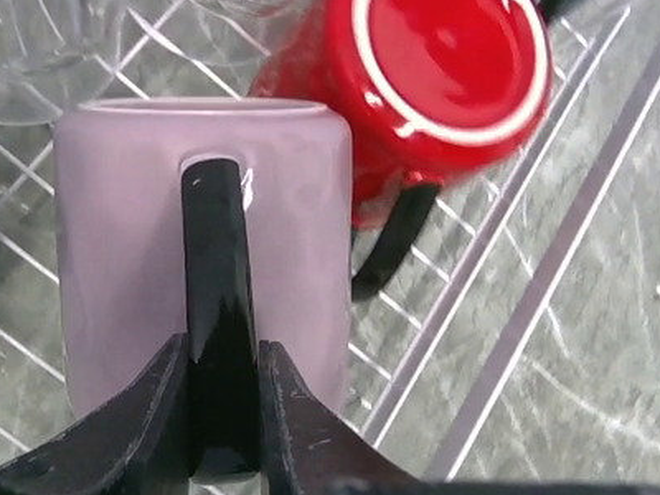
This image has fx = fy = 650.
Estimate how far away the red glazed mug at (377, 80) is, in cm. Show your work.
True size ≈ 7.1 cm
Edge pixels: (308, 12), (472, 174)
Size in pixels = √((472 - 308)² + (174 - 12)²) = 231 px
Depth = focal length × true size / size in pixels = 650 × 7.1 / 231 = 20.0 cm
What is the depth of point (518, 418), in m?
0.344
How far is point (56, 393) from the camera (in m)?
0.274
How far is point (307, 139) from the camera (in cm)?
15.1
